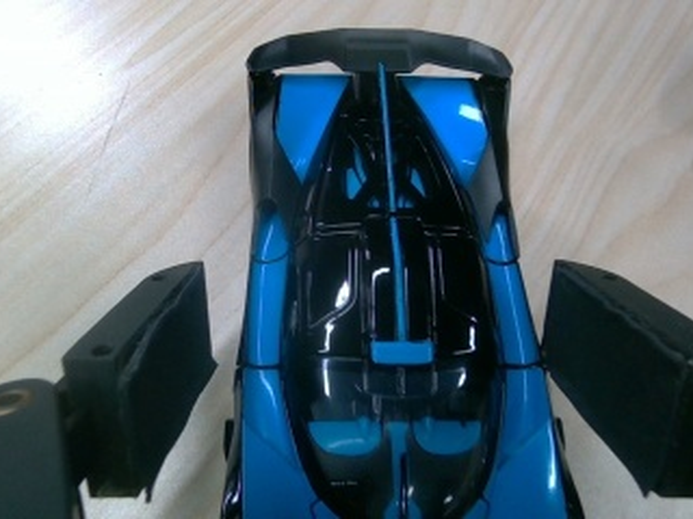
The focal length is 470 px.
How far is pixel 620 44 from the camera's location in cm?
18.3

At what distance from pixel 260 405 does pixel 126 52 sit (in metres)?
0.144

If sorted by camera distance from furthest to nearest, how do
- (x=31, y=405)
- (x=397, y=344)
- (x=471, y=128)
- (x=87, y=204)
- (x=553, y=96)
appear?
(x=553, y=96) > (x=87, y=204) > (x=471, y=128) > (x=397, y=344) > (x=31, y=405)

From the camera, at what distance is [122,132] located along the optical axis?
14.8 centimetres

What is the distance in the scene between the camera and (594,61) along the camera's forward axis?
177 mm

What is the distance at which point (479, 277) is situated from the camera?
0.291 ft

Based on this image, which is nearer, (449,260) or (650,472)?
(650,472)

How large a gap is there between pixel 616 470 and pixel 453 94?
0.317ft

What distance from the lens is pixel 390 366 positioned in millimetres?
79

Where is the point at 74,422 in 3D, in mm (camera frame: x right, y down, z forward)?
(-37, 22, 61)

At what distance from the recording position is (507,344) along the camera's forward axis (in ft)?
0.284

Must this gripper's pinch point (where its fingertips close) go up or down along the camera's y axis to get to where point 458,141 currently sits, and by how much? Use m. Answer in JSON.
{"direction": "up", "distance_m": 0.032}

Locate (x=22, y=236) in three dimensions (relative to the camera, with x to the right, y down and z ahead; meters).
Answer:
(-0.092, -0.006, 0.130)

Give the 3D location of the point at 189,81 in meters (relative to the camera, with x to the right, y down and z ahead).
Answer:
(-0.054, -0.062, 0.160)

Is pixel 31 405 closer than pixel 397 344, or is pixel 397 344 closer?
pixel 31 405

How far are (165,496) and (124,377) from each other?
2.23 inches

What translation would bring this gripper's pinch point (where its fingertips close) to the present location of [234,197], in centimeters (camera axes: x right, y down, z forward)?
(-3.9, -2.6, 2.7)

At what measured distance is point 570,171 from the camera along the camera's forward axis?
153mm

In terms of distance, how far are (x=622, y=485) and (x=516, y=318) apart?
6.0 cm

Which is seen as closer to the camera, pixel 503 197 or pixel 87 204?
pixel 503 197

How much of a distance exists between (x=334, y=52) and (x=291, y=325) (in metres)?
0.060

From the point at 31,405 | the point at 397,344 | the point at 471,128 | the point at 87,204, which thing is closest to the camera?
the point at 31,405

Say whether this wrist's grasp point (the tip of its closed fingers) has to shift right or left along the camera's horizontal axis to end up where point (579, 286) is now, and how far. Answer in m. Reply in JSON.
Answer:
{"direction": "right", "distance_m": 0.035}

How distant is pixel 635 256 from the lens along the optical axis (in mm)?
141

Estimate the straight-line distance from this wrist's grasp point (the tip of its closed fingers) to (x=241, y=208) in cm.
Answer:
5.0

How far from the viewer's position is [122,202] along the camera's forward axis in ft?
0.450
